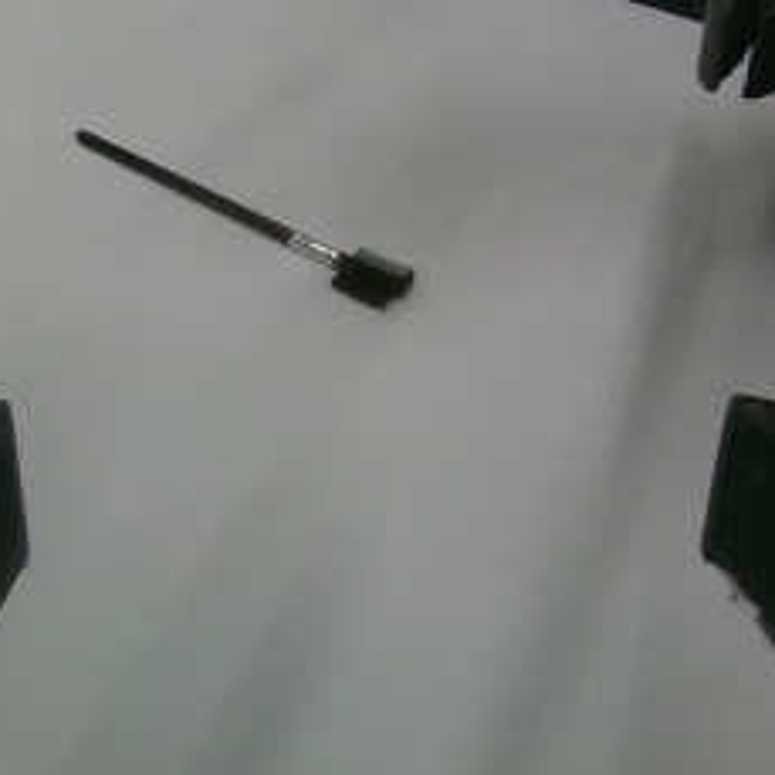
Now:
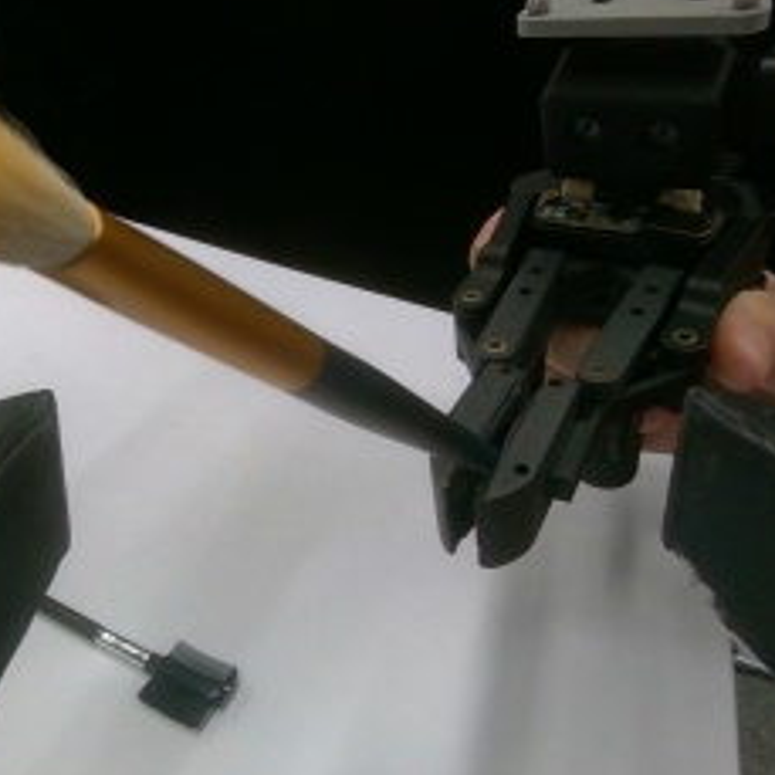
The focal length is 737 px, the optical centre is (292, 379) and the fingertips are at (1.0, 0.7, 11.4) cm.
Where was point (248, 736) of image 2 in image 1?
[426, 324]
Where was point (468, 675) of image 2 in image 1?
[626, 295]
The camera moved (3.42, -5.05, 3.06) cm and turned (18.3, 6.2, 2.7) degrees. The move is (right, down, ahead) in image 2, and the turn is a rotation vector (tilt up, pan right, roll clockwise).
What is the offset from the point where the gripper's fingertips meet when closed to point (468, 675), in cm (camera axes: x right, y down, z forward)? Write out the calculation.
In image 1: (626, 295)
Lens distortion: small
Corrected for the turn = (626, 295) rotated by (-18.3, -6.2, -2.7) degrees = (538, 518)
Disparity in y = 518 - 675 = -157 px
Pixels from centre = 518 - 379 = 139 px
Depth = (focal length * move down - pixels from centre * move ahead) / disparity = (737 * (-5.05) - 139 * 3.06) / (-157) = (-3721.85 - 425.34) / (-157) = -4147.19 / (-157) = 26.4 cm
Right of the camera = (x - centre x) * depth / focal length = (468 - 292) * 26.4 / 737 = 6.3 cm
Down from the camera = (y - centre y) * depth / focal length = (675 - 379) * 26.4 / 737 = 10.6 cm
Offset = (right, down, depth) - fingertips = (6.3, 10.6, 26.4) - (1.0, 0.7, 11.4) = (5.3, 9.9, 15.0) cm
Between the fingers? no
